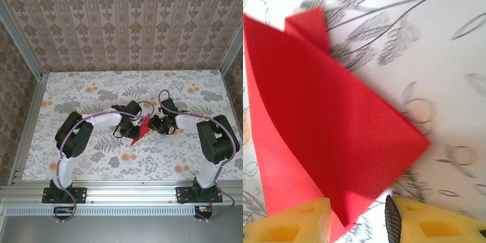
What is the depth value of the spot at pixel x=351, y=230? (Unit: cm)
approx. 11.3 cm

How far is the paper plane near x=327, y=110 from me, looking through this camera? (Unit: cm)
approx. 8.9 cm

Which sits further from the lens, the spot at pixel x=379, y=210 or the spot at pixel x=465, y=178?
the spot at pixel x=379, y=210

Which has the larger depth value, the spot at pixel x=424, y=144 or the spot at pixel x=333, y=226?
the spot at pixel x=333, y=226

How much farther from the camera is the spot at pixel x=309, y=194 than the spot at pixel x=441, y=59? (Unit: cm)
approx. 4.5 cm

